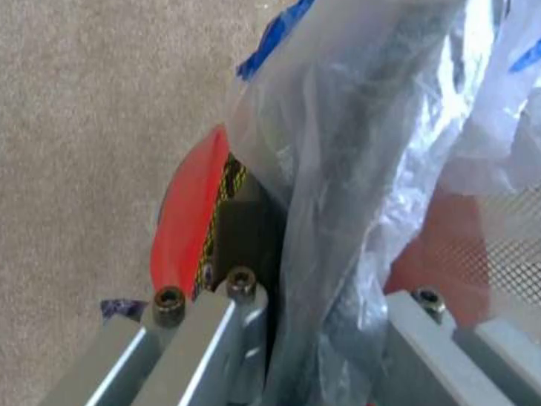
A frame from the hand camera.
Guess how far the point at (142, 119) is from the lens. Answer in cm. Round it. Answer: Looks like 43 centimetres.
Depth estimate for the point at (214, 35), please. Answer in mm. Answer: It's about 489 millimetres away.
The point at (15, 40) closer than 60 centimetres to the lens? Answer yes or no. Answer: yes
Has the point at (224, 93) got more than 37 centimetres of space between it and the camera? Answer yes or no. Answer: yes
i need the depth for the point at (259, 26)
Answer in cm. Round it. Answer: The depth is 53 centimetres.
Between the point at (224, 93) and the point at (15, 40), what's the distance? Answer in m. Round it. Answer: Just about 0.25 metres.
